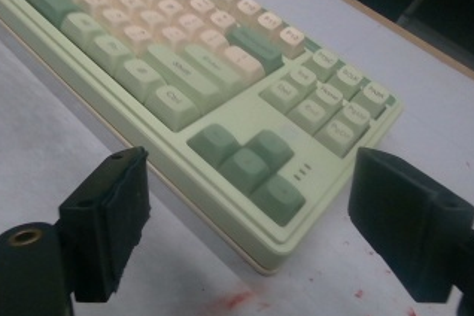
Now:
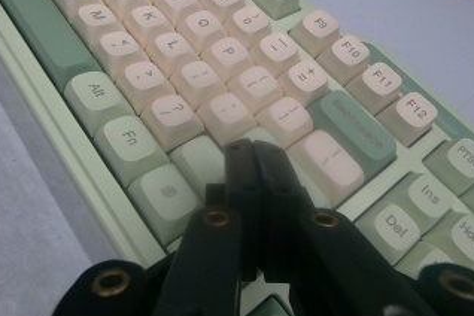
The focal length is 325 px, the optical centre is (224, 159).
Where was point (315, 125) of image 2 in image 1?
[230, 43]
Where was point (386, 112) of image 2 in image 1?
[275, 39]
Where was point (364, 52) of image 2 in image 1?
[257, 7]
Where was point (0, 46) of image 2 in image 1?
[7, 3]
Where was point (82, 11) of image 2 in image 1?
out of view
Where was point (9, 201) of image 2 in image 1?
[25, 99]
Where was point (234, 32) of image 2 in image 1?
out of view
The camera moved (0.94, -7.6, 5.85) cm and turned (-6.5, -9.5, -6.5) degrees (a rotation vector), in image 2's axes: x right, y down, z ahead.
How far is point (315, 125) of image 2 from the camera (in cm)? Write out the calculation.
In image 1: (230, 43)
Lens distortion: small
Without the rotation = (230, 43) rotated by (6.5, 9.5, 6.5) degrees = (303, 1)
Shift in y = 1 - 125 = -124 px
Pixels from centre = 1 - 159 = -158 px
Depth = (focal length * move down - pixels from centre * move ahead) / shift = (325 * (-7.6) - (-158) * 5.85) / (-124) = (-2470 - (-924.3)) / (-124) = -1545.7 / (-124) = 12.5 cm
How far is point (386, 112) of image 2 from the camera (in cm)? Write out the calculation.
In image 1: (275, 39)
Lens distortion: small
Without the rotation = (275, 39) rotated by (6.5, 9.5, 6.5) degrees = (353, -1)
Shift in y = -1 - 112 = -113 px
Pixels from centre = -1 - 159 = -160 px
Depth = (focal length * move down - pixels from centre * move ahead) / shift = (325 * (-7.6) - (-160) * 5.85) / (-113) = (-2470 - (-936)) / (-113) = -1534 / (-113) = 13.6 cm
